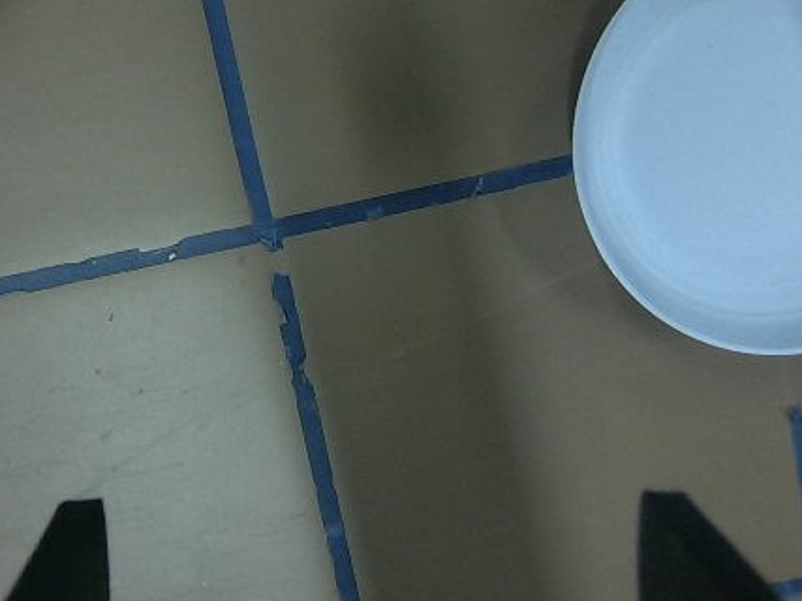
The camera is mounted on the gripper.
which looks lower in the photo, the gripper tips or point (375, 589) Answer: In the photo, point (375, 589) appears lower than the gripper tips.
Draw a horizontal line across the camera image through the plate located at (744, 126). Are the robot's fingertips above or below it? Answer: The robot's fingertips appear below the plate located at (744, 126) in the camera image.
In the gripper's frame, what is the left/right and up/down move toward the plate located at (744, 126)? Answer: Roughly 20.4 cm to the right and 6.7 cm up.
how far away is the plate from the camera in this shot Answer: 42.0 cm from the camera.
